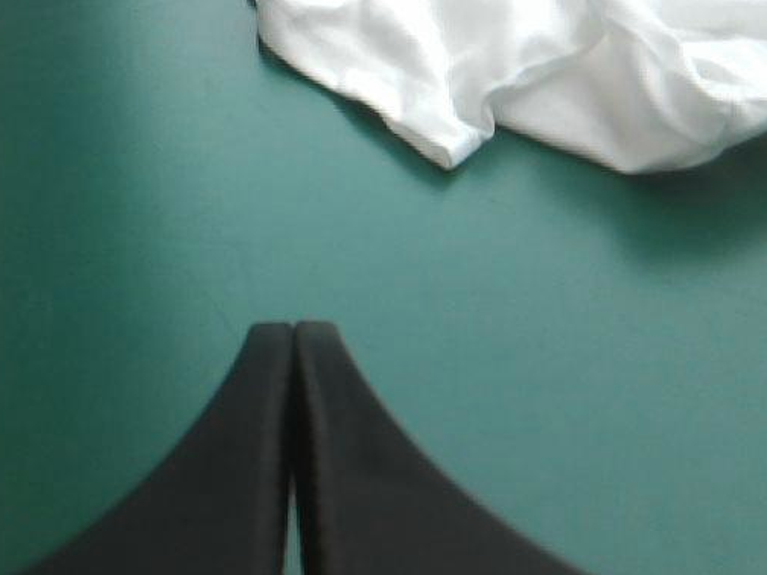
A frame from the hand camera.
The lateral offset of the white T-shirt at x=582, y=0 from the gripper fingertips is 4.4 inches to the right.
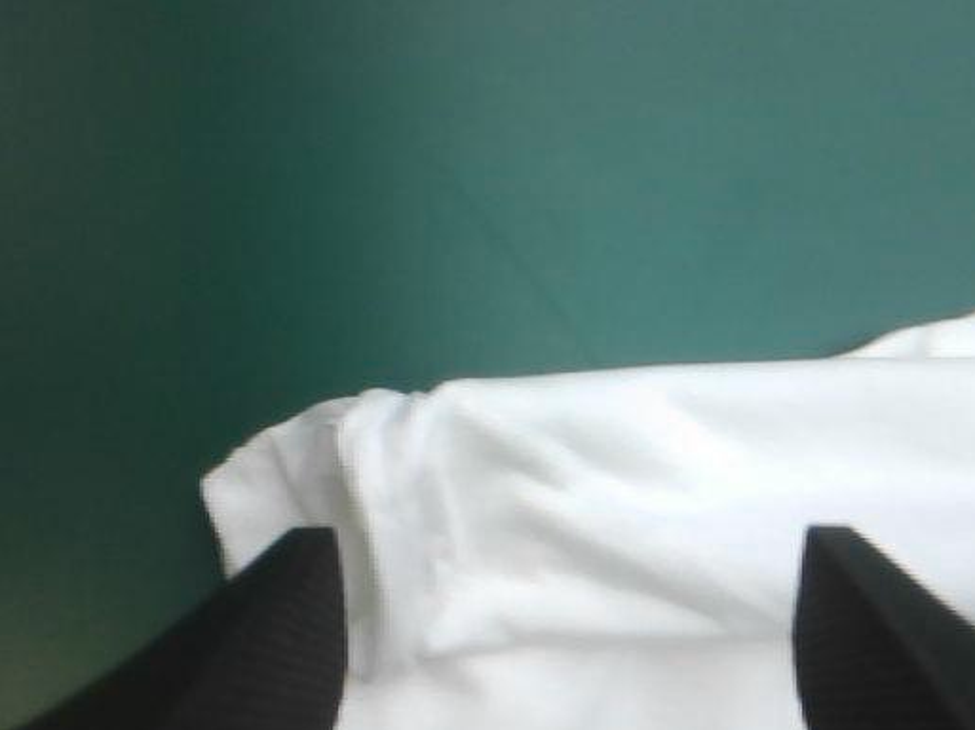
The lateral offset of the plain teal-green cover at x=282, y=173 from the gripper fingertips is 3.4 inches to the left.
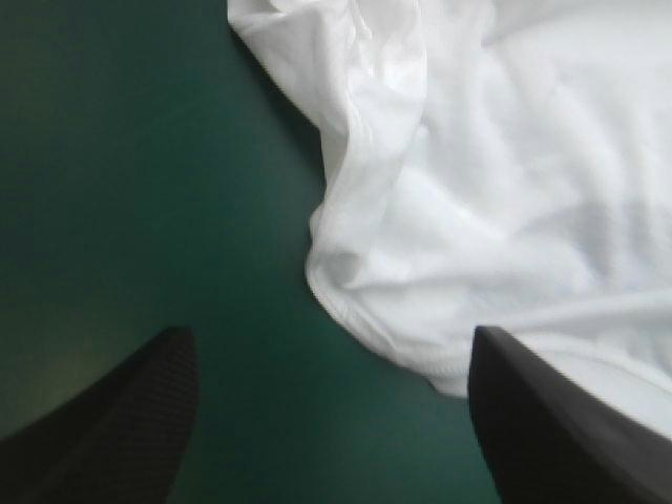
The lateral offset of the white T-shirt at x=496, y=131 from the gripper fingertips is 2.9 inches to the right.
